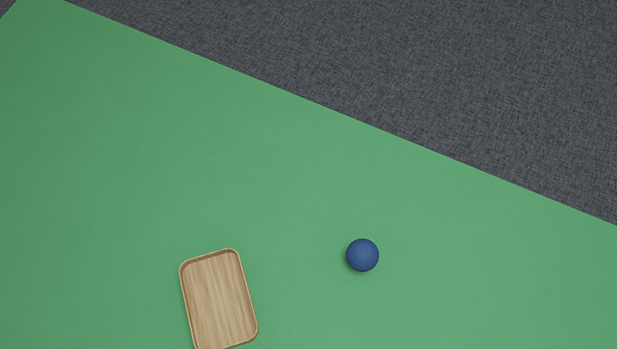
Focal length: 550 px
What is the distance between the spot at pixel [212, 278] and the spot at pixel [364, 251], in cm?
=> 20
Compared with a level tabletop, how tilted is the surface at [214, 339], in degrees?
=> 0
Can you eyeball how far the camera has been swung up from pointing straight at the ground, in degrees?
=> 25
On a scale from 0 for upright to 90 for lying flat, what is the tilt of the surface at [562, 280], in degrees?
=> 90
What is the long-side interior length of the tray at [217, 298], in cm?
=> 12
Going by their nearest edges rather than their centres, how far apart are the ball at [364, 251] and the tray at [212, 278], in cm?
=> 13
